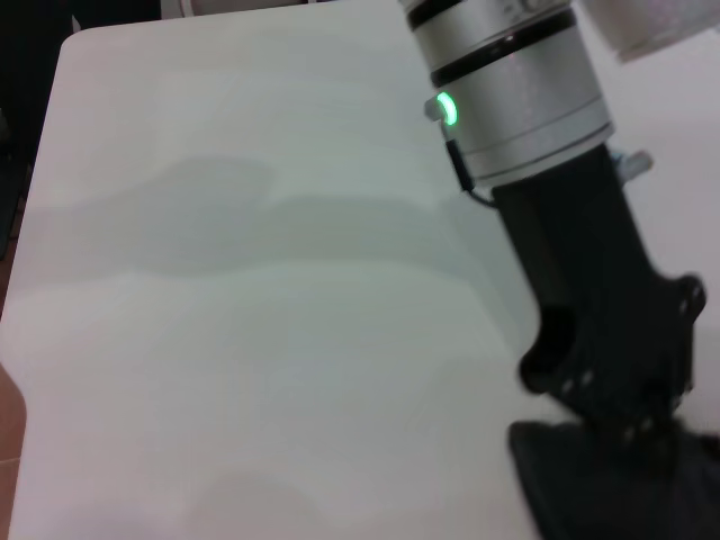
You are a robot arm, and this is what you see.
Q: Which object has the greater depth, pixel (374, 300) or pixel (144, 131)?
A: Pixel (144, 131).
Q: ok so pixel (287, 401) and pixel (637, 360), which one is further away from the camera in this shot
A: Pixel (287, 401).
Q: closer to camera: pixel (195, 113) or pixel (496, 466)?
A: Pixel (496, 466).
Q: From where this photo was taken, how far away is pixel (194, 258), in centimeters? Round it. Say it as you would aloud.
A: Forty-four centimetres.
